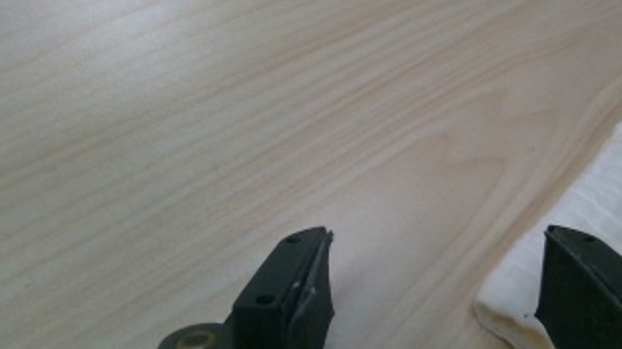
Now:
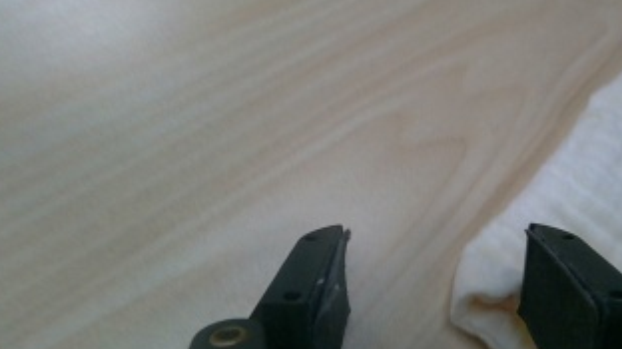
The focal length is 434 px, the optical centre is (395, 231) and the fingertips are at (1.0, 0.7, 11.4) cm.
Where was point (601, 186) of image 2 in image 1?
[621, 208]
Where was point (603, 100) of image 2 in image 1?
out of view
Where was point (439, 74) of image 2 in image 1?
[482, 99]
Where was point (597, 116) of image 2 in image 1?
[621, 143]
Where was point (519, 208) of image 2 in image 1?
[549, 223]
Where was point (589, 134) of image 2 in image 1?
[612, 160]
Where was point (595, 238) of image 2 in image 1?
[616, 253]
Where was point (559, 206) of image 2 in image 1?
[583, 223]
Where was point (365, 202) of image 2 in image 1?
[418, 212]
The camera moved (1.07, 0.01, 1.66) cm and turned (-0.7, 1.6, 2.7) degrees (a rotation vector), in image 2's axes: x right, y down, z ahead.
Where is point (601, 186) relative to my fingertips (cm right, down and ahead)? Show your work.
Same point in image 1: (621, 208)
Lens distortion: small
With the camera's turn undone = (621, 208) rotated by (0.7, -1.6, -2.7) degrees = (605, 193)
Shift in y = 193 - 186 = 7 px, too small to triangulate
Depth: about 13.2 cm
Right of the camera = (x - centre x) * depth / focal length = (601 - 395) * 13.2 / 434 = 6.3 cm
Down from the camera = (y - centre y) * depth / focal length = (186 - 231) * 13.2 / 434 = -1.4 cm
From the fingertips = (right, down, depth) - fingertips = (6.3, -1.4, 13.2) - (1.0, 0.7, 11.4) = (5.3, -2.1, 1.8) cm
Would the fingertips close on that exact spot? no
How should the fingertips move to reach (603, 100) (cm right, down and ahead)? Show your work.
Same point in image 1: out of view, so can't triangulate
Depth: about 16.4 cm
Right of the camera = (x - centre x) * depth / focal length = (603 - 395) * 16.4 / 434 = 7.9 cm
Down from the camera = (y - centre y) * depth / focal length = (100 - 231) * 16.4 / 434 = -5.0 cm
From the fingertips = (right, down, depth) - fingertips = (7.9, -5.0, 16.4) - (1.0, 0.7, 11.4) = (6.9, -5.7, 5.0) cm
Would the fingertips close on that exact spot? no
